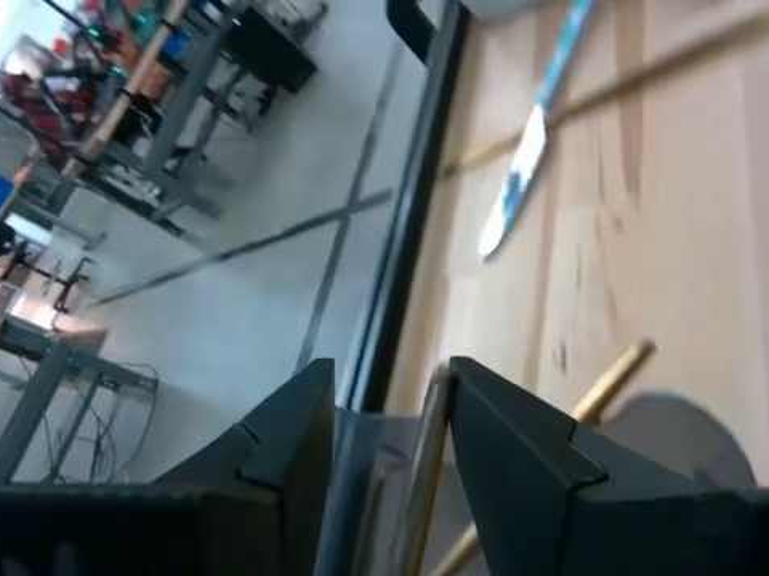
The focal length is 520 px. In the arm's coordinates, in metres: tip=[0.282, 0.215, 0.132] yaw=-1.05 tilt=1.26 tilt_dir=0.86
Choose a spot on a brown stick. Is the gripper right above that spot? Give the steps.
Brown stick: at (577, 106)
Going straight down, the gripper lands at: (670, 540)
Offset right in the image ~ 0.047 m, ignoring height (the point only appears left of the landing spot because of the viewpoint)
Offset up in the image ~ 0.237 m
Image right, in the arm's axes = (cos(yaw), sin(yaw)) = (cos(-1.05), sin(-1.05)) = (0.498, -0.867)
Image up, in the arm's axes = (-sin(yaw), cos(yaw)) = (0.867, 0.498)
Move = offset right * image right + offset up * image up = 0.047 * (0.498, -0.867) + 0.237 * (0.867, 0.498) = (0.229, 0.077) m
New position = tip + move = (0.282, 0.215) + (0.229, 0.077) = (0.511, 0.292) m
Distance to move = sqrt(0.229**2 + 0.077**2) = 0.242 m
Lined up (within 0.02 m)? 0.242 >= 0.02, so no
